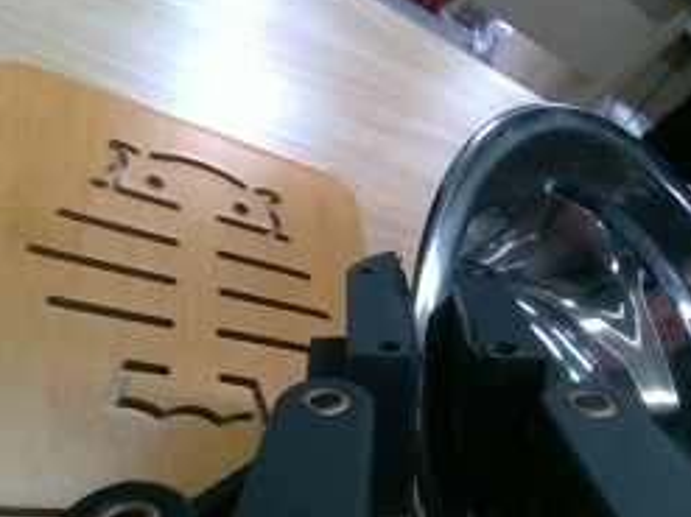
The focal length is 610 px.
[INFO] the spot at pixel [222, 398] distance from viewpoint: 17.4 cm
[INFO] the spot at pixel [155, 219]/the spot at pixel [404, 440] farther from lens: the spot at pixel [155, 219]
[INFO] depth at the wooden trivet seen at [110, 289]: 17.4 cm
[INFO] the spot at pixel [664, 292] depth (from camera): 18.9 cm
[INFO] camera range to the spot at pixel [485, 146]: 13.2 cm
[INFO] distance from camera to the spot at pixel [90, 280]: 17.3 cm
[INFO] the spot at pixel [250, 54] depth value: 28.8 cm
